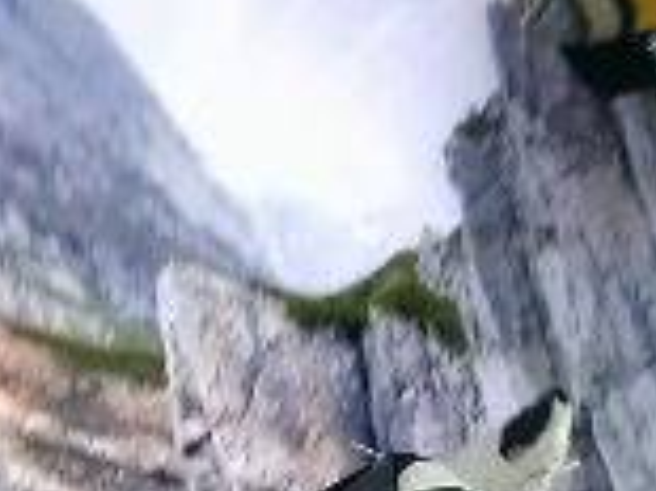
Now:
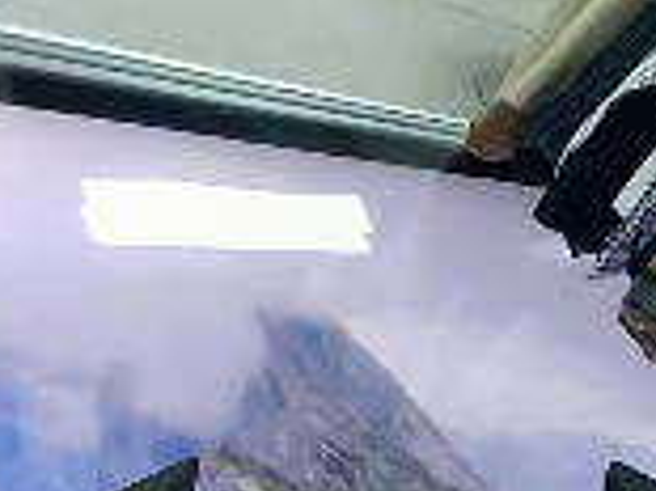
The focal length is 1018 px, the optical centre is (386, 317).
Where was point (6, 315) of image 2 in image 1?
out of view
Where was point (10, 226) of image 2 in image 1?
out of view
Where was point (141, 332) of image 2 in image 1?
out of view
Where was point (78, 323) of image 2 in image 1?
out of view
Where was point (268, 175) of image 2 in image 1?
out of view
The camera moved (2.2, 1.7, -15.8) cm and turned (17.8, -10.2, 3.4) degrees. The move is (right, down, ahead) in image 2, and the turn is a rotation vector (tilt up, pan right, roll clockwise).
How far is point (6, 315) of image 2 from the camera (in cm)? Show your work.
Same point in image 1: out of view, so can't triangulate
Depth by eye ≈ 59.6 cm
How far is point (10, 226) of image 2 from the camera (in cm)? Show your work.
Same point in image 1: out of view, so can't triangulate
Depth by eye ≈ 64.2 cm
